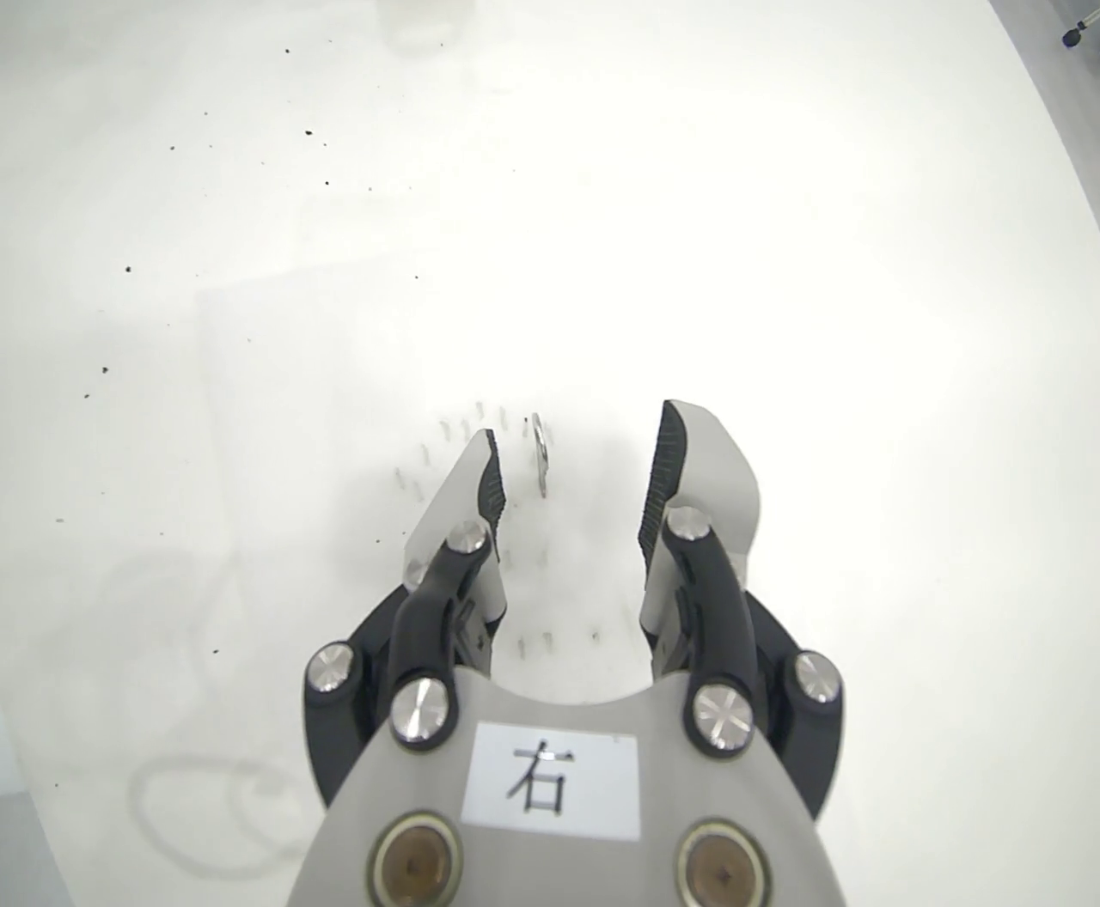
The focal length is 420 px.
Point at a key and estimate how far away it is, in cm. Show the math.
Position in the image: (543, 455)
Opposite edges: (536, 413), (546, 495)
Size in pixels = √((546 - 536)² + (495 - 413)²) = 83 px
True size ≈ 3.0 cm
Distance = focal length · true size / size in pixels = 420 · 3.0 / 83 = 15.2 cm
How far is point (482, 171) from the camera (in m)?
0.16
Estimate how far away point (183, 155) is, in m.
0.15
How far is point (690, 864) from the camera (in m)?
0.04
